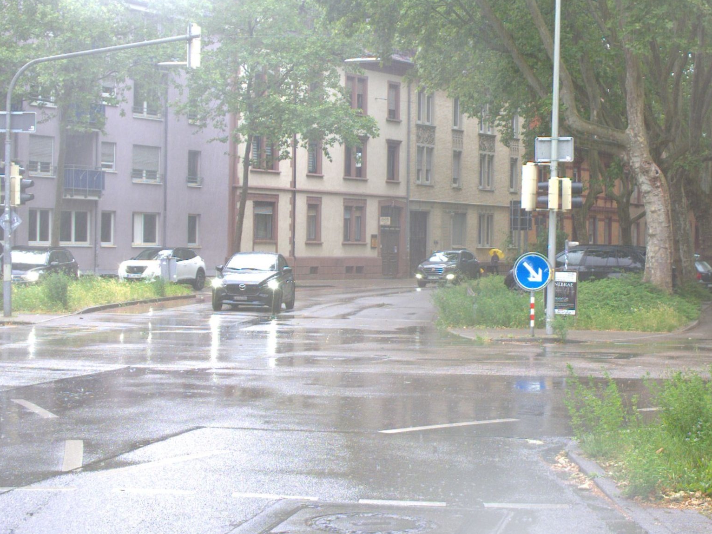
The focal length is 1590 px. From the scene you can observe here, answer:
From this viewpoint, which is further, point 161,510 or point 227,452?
point 227,452

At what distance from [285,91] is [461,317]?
31595 mm

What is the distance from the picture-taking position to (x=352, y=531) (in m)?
8.40

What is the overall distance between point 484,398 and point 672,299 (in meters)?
9.39

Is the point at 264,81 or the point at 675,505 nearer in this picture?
the point at 675,505

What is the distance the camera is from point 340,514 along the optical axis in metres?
8.77

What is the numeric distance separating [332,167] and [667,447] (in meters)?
69.1

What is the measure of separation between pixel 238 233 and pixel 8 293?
37840 mm

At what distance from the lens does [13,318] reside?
97.9ft

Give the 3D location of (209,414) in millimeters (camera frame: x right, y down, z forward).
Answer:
(-1213, 1214, 13189)

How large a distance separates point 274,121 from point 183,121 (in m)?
6.37

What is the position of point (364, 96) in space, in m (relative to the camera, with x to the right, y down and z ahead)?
(0.35, -7.12, 67.02)

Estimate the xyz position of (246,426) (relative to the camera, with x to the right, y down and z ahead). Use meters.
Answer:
(-0.86, 1.24, 12.50)

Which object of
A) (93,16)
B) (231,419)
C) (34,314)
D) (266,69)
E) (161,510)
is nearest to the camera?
(161,510)

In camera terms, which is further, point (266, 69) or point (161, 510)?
point (266, 69)

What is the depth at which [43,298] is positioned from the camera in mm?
35651

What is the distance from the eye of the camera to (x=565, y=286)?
2973 cm

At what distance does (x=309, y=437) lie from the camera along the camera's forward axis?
12020 millimetres

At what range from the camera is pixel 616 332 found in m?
30.5

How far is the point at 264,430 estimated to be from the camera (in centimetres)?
1239

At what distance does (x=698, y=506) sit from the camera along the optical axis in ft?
30.2

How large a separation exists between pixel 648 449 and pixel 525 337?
16.7 meters

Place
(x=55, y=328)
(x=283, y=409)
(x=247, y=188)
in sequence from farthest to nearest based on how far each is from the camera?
1. (x=247, y=188)
2. (x=55, y=328)
3. (x=283, y=409)
